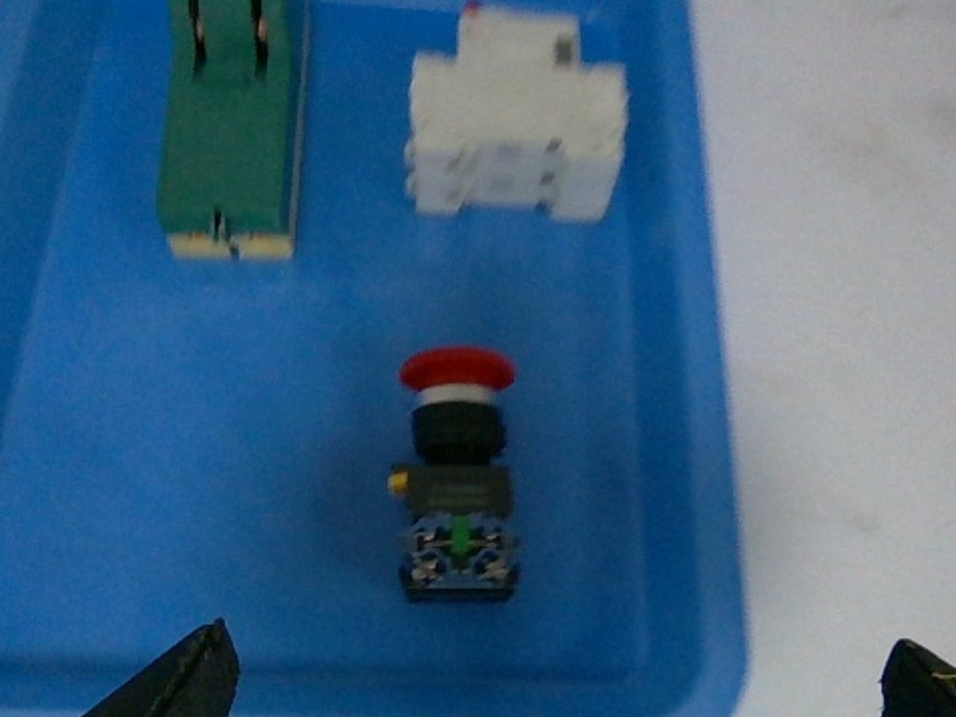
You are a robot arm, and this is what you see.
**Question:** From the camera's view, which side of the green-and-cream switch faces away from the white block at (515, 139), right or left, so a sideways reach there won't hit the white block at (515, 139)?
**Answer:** Left

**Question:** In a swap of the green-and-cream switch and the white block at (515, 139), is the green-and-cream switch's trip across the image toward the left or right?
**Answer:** Right

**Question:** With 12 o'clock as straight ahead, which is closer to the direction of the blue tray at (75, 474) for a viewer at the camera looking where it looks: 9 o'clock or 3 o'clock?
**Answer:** 9 o'clock

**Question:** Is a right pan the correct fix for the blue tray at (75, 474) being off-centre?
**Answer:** No

